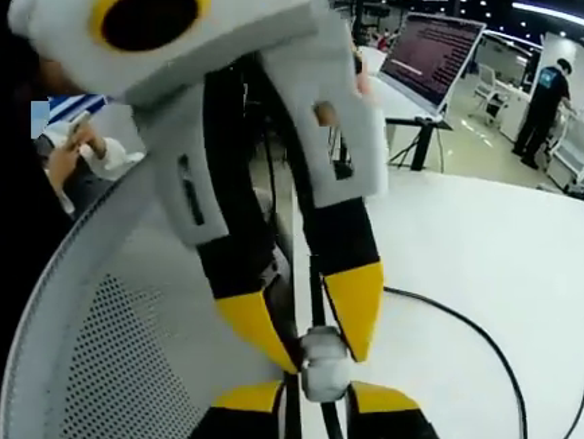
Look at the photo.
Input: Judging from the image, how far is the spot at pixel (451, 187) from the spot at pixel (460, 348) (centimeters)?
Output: Just about 40.3 cm.
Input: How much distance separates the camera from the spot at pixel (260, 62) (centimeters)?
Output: 8.6 cm, roughly.
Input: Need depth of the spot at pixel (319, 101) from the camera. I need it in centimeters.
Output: Somewhere near 8.5 cm.
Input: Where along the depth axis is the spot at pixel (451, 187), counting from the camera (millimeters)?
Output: 577 mm.
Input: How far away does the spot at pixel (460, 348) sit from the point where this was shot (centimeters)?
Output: Around 29.0 cm.
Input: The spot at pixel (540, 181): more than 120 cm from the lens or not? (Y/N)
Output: Y.
